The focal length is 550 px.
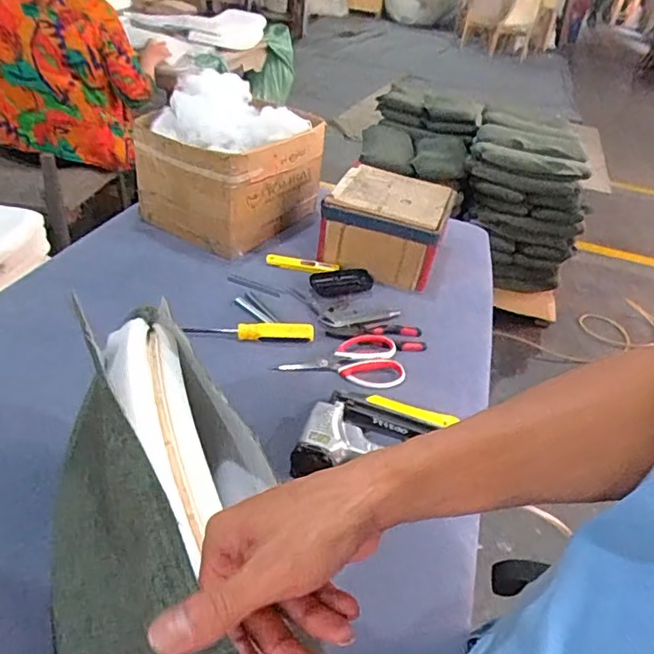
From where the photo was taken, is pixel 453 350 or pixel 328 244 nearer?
pixel 453 350

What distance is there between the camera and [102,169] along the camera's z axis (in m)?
2.150

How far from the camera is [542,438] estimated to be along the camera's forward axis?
0.322 metres

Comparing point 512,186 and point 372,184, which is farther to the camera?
point 512,186

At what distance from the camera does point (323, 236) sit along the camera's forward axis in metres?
1.006

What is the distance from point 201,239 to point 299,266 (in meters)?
0.193

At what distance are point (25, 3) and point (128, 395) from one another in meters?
2.117

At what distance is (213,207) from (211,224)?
0.042 m

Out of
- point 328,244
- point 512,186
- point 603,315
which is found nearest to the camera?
point 328,244

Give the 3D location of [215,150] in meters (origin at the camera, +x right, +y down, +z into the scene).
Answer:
(-0.194, -0.307, 0.963)

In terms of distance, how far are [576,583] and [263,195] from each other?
2.811 ft

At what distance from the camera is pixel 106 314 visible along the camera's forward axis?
945mm

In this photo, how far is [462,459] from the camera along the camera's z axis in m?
0.313

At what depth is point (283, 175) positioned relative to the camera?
41.35 inches

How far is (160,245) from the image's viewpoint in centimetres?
106.7

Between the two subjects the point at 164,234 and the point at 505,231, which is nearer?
the point at 164,234

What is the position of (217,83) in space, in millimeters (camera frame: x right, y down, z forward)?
(-214, -474, 1081)

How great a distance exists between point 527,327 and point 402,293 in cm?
145.6

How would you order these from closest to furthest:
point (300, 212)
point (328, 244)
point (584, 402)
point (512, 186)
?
1. point (584, 402)
2. point (328, 244)
3. point (300, 212)
4. point (512, 186)

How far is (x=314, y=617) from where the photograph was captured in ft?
0.981

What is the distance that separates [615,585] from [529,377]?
2000mm

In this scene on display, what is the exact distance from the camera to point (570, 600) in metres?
0.300

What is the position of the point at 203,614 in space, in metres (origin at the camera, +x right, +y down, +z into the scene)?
(-0.057, 0.132, 0.254)
